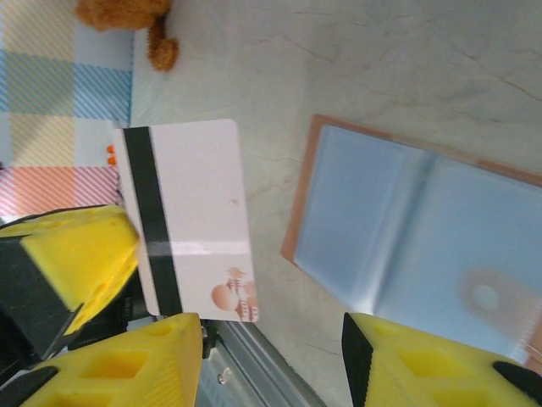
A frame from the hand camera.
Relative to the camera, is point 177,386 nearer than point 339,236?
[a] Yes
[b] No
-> [a]
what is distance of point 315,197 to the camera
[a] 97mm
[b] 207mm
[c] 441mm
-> [b]
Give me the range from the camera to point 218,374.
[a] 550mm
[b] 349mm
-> [b]
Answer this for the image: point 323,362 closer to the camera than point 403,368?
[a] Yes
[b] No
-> [b]
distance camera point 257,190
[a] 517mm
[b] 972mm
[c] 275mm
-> [c]
